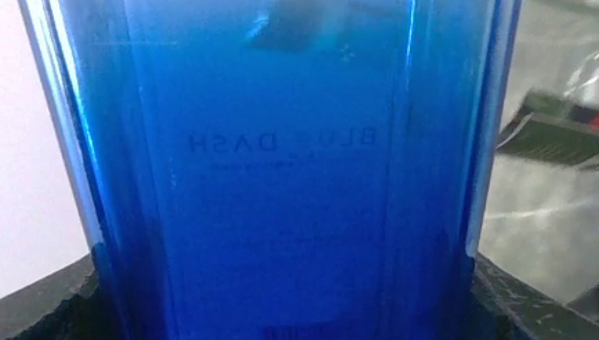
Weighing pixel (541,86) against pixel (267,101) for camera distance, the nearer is pixel (267,101).
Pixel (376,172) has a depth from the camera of 3.6in.
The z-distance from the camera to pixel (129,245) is 3.8in.
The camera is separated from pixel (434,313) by 4.1in.
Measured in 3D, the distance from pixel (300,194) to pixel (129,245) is 1.1in.
